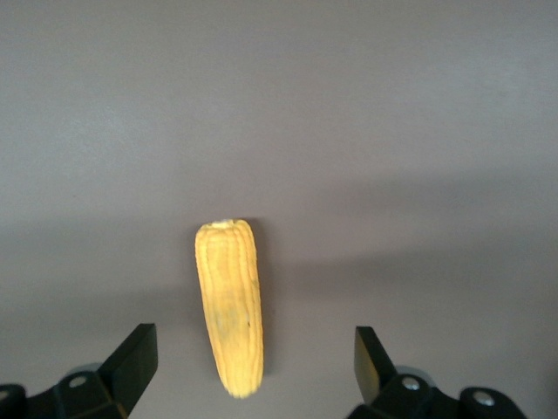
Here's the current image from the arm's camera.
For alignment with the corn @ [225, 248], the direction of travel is left.
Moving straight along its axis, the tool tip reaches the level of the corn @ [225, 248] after 10.1 cm.
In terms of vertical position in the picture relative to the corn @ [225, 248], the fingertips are further down.
